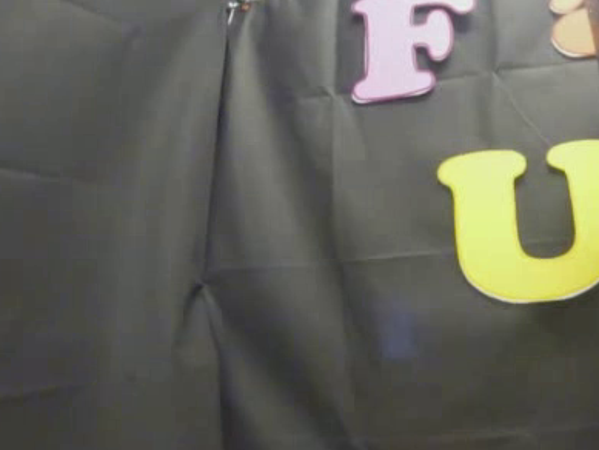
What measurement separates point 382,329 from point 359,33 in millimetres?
807

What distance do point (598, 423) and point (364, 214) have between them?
26.28 inches

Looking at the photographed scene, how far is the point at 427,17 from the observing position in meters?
1.084

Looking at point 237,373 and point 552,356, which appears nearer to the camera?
point 552,356

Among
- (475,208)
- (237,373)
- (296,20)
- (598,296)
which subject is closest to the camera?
(598,296)

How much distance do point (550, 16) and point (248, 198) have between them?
0.841 meters

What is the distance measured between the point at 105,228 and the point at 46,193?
14.8 cm

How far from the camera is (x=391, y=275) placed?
0.957 m

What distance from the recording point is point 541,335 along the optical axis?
0.798 metres

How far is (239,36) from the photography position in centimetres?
129.8

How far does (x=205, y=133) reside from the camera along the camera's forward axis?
1.185 metres

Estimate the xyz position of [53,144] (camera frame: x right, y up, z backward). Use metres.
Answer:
(-0.486, 0.173, -0.850)

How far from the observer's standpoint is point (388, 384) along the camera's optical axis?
918 mm

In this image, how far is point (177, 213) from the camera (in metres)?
1.067

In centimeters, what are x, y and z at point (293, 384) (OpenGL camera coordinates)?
(-2.8, -37.9, -100.3)

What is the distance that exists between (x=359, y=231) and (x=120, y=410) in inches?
24.75

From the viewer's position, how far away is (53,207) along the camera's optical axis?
32.80 inches

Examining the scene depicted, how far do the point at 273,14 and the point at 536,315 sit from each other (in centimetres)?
112.5

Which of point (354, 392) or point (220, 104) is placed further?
point (220, 104)

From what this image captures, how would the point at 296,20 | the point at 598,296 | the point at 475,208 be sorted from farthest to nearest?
the point at 296,20, the point at 475,208, the point at 598,296

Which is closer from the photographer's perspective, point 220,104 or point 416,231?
point 416,231

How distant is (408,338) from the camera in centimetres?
91.6

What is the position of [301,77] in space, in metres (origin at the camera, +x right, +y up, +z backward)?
(-0.014, 0.410, -1.179)
